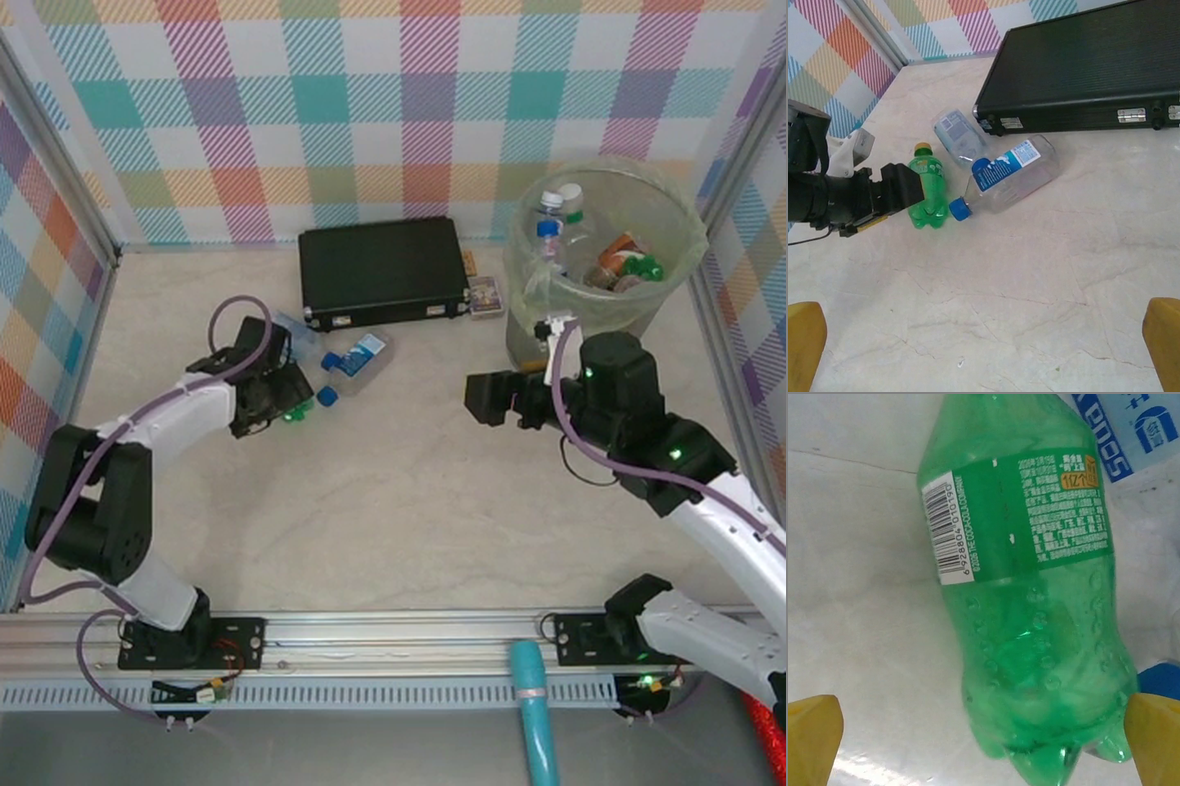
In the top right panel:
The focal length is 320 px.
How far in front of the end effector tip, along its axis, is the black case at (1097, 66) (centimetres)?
39.5 centimetres
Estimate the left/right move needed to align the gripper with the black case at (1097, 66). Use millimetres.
right 156 millimetres
